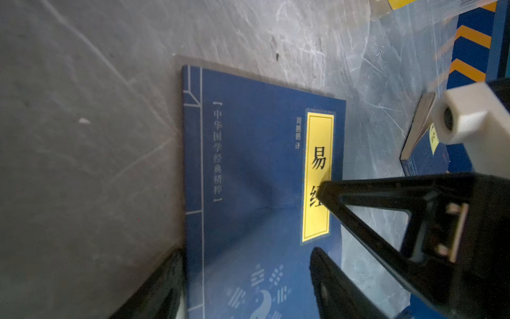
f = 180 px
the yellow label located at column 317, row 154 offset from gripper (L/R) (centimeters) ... 5.5 to the right
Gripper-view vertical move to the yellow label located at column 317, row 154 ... up
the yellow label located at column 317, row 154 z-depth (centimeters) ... 13.8
